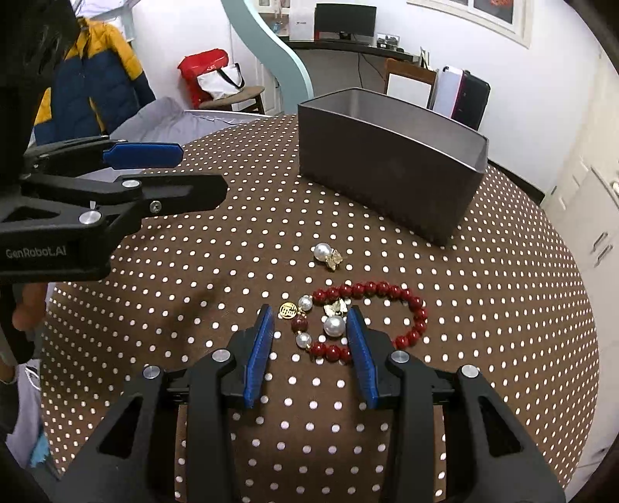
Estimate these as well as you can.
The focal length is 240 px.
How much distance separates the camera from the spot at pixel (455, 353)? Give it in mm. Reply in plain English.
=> It's roughly 109mm from the lens.
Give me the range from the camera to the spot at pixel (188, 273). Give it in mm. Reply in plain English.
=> I'd estimate 139mm.
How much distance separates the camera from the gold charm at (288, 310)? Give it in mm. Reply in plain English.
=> The camera is 126mm from the gold charm at (288, 310).
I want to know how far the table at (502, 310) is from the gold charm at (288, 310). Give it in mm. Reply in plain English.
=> I get 146mm.
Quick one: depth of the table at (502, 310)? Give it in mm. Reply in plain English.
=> 123mm or so.
